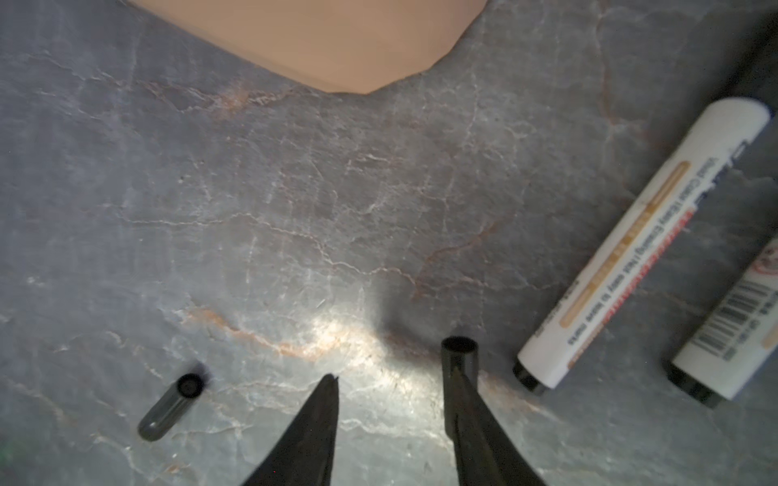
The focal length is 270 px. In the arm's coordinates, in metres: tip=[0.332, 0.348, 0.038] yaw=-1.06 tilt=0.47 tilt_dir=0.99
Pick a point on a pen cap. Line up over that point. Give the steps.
Pen cap: at (460, 351)
Where the gripper would land: (402, 356)
Gap right in the picture ≈ 0.024 m
Gap up in the picture ≈ 0.010 m
Picture right, in the arm's axes = (cos(yaw), sin(yaw)) = (cos(-1.06), sin(-1.06)) = (0.489, -0.872)
Picture up, in the arm's axes = (-sin(yaw), cos(yaw)) = (0.872, 0.489)
Move = gap right × picture right + gap up × picture up = 0.024 × (0.489, -0.872) + 0.010 × (0.872, 0.489) = (0.020, -0.016) m
Goal = tip + move = (0.332, 0.348) + (0.020, -0.016) = (0.352, 0.332) m
Length of the move = √(0.020² + (-0.016)²) = 0.026 m
Lined up already (within 0.02 m)? 0.026 ≥ 0.02, so no
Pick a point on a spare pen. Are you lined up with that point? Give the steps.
Spare pen: at (639, 252)
Where the gripper would land: (402, 356)
Gap right in the picture ≈ 0.078 m
Gap up in the picture ≈ 0.045 m
Picture right, in the arm's axes = (cos(yaw), sin(yaw)) = (cos(-1.06), sin(-1.06)) = (0.489, -0.872)
Picture up, in the arm's axes = (-sin(yaw), cos(yaw)) = (0.872, 0.489)
Move = gap right × picture right + gap up × picture up = 0.078 × (0.489, -0.872) + 0.045 × (0.872, 0.489) = (0.077, -0.046) m
Goal = tip + move = (0.332, 0.348) + (0.077, -0.046) = (0.409, 0.302) m
Length of the move = √(0.077² + (-0.046)²) = 0.090 m
Lined up (within 0.02 m)? 0.090 ≥ 0.02, so no
